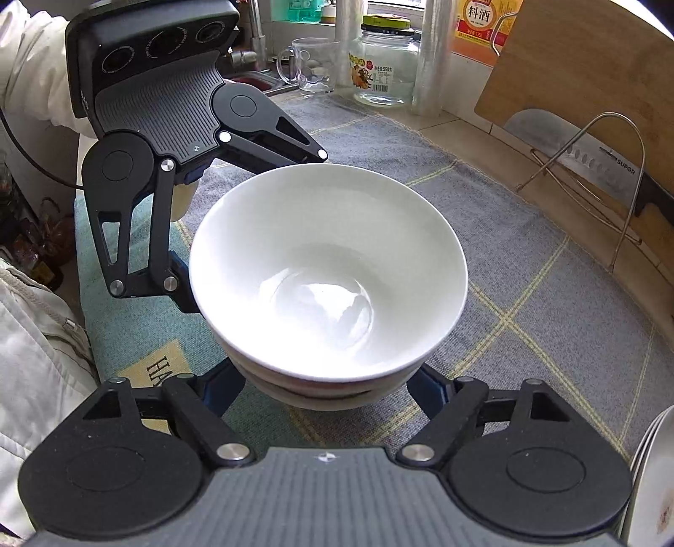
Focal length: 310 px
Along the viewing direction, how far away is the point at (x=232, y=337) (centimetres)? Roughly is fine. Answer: 9 centimetres
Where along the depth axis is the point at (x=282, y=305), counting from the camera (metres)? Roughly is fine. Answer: 0.14 metres
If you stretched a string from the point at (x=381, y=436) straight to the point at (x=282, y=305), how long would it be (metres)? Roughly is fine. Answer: 0.09 metres
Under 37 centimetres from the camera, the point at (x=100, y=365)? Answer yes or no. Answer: yes
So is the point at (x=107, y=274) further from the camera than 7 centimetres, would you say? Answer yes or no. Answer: yes
